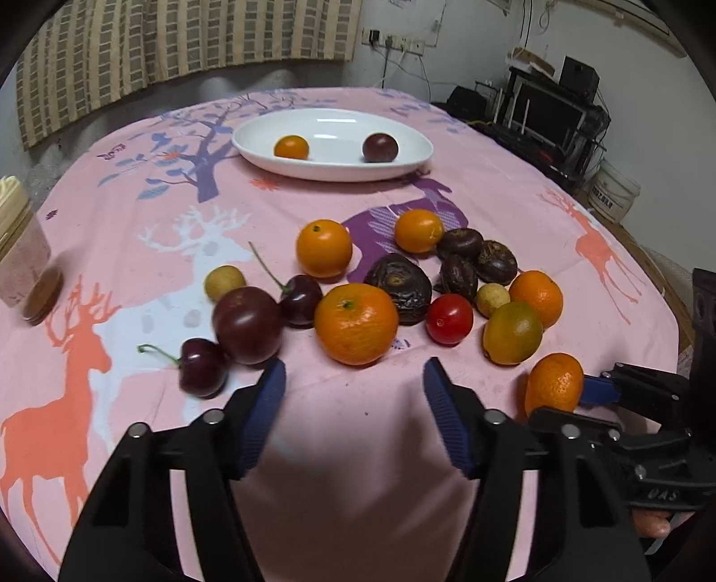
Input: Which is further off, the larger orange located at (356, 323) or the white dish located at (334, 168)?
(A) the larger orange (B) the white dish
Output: (B) the white dish
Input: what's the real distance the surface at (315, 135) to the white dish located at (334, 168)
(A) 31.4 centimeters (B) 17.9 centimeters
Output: (B) 17.9 centimeters
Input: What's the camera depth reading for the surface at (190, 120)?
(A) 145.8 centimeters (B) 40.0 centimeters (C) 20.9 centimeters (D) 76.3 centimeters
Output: (B) 40.0 centimeters
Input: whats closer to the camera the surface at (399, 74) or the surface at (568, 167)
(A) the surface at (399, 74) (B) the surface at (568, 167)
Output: (B) the surface at (568, 167)
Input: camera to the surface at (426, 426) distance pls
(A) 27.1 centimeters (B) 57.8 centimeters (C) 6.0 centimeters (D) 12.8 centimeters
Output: (D) 12.8 centimeters
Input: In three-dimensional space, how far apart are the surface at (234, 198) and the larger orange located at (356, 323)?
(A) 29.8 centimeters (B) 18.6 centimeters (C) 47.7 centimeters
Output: (B) 18.6 centimeters
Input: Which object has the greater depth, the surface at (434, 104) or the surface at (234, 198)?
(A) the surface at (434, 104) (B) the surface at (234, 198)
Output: (A) the surface at (434, 104)
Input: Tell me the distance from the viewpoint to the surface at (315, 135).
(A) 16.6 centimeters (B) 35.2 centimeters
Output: (B) 35.2 centimeters
